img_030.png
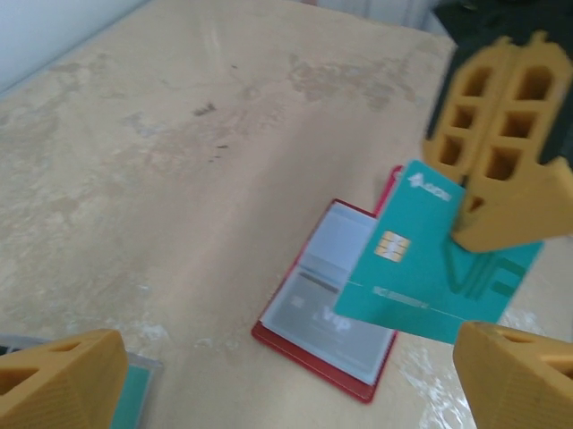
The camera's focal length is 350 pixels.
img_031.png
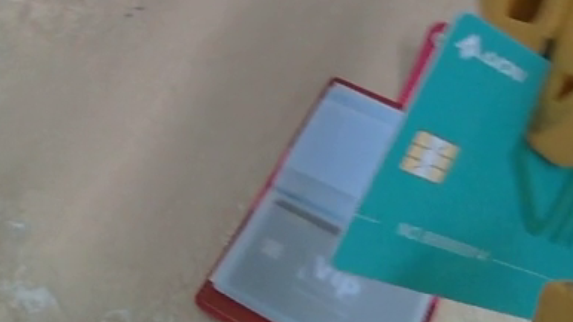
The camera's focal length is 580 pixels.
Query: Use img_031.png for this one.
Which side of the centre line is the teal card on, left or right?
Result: right
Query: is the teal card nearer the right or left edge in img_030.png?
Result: right
